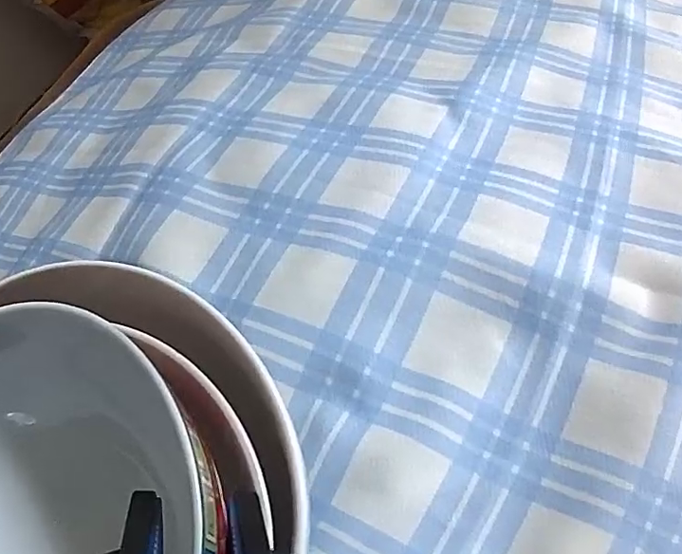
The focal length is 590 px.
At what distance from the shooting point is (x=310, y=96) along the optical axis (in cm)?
28.3

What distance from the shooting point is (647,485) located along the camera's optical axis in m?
0.15

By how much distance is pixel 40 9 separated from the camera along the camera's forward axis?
0.88 m

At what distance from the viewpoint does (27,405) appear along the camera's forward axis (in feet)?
0.43

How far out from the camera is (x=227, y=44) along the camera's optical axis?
0.34 meters

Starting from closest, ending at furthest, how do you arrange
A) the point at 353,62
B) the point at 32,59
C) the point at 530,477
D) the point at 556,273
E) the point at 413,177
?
the point at 530,477 → the point at 556,273 → the point at 413,177 → the point at 353,62 → the point at 32,59

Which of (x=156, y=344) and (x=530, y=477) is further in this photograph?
(x=530, y=477)

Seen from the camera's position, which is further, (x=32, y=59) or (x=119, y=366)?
(x=32, y=59)

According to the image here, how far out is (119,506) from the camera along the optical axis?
0.13 metres

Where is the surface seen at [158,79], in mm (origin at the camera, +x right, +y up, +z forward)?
(-106, 126, 338)

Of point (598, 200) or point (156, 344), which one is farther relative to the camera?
point (598, 200)

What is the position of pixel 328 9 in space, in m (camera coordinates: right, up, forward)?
(0.001, 0.165, 0.336)

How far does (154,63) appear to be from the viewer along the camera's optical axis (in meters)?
0.35

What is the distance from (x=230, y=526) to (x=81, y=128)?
299mm

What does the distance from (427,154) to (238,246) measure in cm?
8.9

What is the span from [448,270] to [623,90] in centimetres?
14.7

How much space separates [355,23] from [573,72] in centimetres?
12.8

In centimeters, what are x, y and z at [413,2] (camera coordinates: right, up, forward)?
(5.2, 16.6, 32.8)

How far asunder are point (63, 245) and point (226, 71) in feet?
0.44

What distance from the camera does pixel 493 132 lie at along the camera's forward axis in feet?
0.81

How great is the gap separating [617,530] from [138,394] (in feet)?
0.46

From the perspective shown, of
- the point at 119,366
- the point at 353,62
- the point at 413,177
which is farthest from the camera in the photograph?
the point at 353,62

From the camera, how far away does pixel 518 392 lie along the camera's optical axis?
179mm
